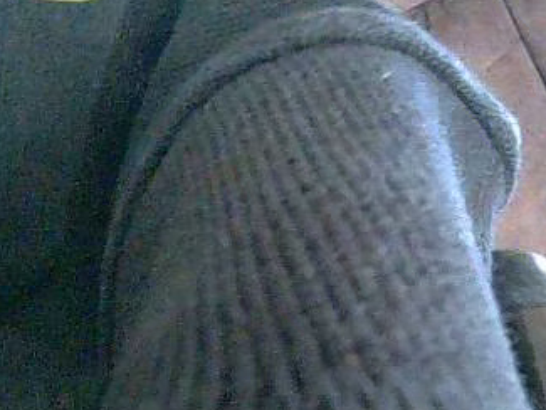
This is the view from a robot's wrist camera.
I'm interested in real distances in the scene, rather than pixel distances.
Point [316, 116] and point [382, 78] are 10 mm apart.
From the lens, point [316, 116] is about 62 mm away.
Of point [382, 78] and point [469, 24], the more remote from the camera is point [469, 24].
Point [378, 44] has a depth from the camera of 72 mm.
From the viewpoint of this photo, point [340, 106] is 63 mm away.
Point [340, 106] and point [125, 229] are 26 mm apart.
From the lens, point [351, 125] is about 61 mm away.
